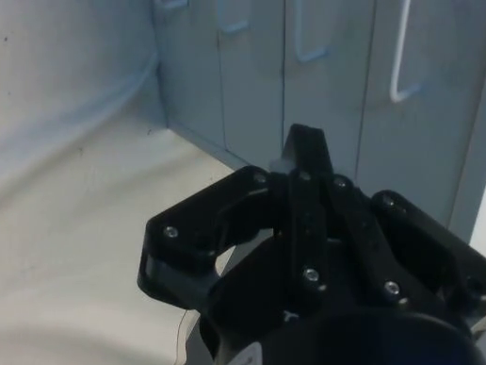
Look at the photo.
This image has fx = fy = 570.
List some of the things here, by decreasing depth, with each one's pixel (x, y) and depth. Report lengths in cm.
gray drawer cabinet: [186, 30], 48.7 cm
gray drawer cabinet: [328, 42], 36.4 cm

